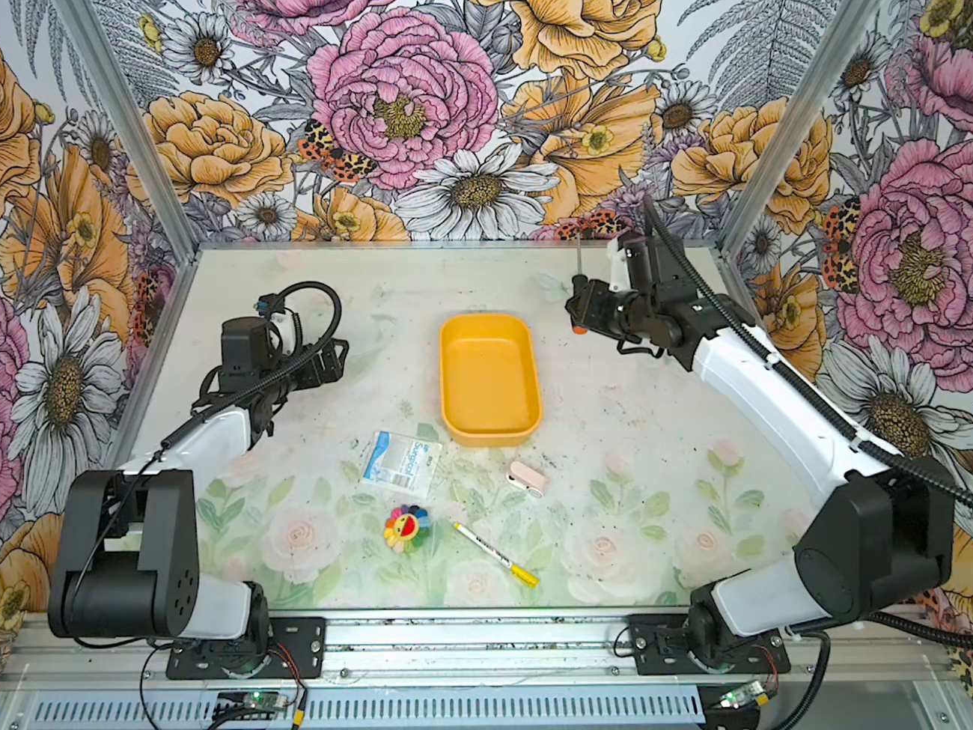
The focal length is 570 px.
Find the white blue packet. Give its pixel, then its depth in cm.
(401, 463), 91.4 cm
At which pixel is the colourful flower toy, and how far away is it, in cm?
(406, 528), 84.0 cm
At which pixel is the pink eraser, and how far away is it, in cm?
(530, 479), 87.8 cm
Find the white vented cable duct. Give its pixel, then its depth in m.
(678, 710), 0.717 m
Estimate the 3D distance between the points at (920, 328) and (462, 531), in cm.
70.7
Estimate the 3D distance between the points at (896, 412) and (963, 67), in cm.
47.6
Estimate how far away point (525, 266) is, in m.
1.218
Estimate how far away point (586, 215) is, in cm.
123.4
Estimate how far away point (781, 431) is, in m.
0.504
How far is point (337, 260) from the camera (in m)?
1.225
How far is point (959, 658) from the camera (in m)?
0.736
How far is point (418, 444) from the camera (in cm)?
93.8
